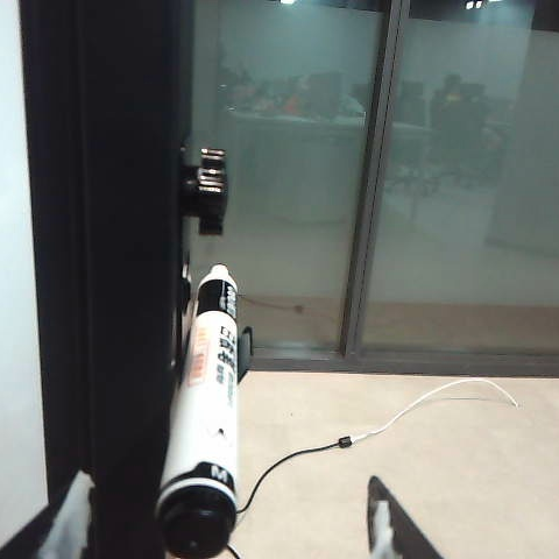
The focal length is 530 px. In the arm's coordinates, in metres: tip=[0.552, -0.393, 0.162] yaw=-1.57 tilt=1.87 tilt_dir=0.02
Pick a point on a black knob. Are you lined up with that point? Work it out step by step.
Black knob: pixel (205, 183)
Spot straight below the gripper: (229, 507)
Gap right in the picture ≈ -0.014 m
Gap up in the picture ≈ 0.045 m
Picture right, in the arm's axes = (cos(yaw), sin(yaw)) = (cos(-1.57), sin(-1.57)) = (0.001, -1.000)
Picture up, in the arm's axes = (-sin(yaw), cos(yaw)) = (1.000, 0.001)
Move = gap right × picture right + gap up × picture up = -0.014 × (0.001, -1.000) + 0.045 × (1.000, 0.001) = (0.045, 0.014) m
New position = tip + move = (0.552, -0.393) + (0.045, 0.014) = (0.597, -0.379) m
Distance to move = √(0.045² + 0.014²) = 0.047 m
Lined up (within 0.02 m)? 0.047 ≥ 0.02, so no
